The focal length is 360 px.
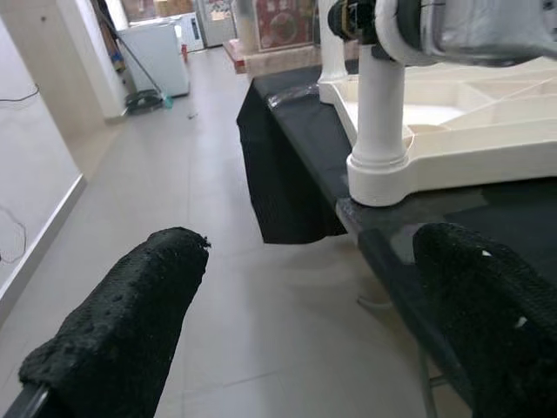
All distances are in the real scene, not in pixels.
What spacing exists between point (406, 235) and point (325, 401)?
0.715 m

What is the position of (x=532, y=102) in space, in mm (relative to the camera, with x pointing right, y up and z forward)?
(254, 109, 366)

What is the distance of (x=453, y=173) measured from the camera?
0.309m

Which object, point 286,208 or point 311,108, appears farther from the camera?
point 286,208

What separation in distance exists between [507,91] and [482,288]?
0.465 metres

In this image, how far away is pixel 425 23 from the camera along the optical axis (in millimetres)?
192

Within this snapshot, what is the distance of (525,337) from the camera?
6.1 centimetres

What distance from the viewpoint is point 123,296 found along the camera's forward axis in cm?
6.7

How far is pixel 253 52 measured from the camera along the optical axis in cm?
112.2

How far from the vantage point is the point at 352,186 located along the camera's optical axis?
31.5 cm

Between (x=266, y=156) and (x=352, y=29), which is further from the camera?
(x=266, y=156)

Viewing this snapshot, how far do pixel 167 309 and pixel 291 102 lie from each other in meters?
0.557

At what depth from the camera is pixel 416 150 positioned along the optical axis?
30.8cm

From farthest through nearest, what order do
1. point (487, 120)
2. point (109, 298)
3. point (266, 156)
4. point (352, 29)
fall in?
point (266, 156) > point (487, 120) > point (352, 29) > point (109, 298)

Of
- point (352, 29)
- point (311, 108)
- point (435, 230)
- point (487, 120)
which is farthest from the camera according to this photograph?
point (311, 108)

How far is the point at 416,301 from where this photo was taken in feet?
0.702

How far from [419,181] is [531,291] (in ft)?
0.860

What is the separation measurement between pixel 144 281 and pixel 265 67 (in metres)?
1.125

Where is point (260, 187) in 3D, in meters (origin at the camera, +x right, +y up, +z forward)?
(-0.057, 0.055, 0.925)

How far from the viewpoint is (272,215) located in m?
0.956

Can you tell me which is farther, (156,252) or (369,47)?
(369,47)

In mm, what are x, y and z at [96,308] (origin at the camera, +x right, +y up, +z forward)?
(-33, -18, 63)

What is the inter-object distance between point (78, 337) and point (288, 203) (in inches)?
33.88
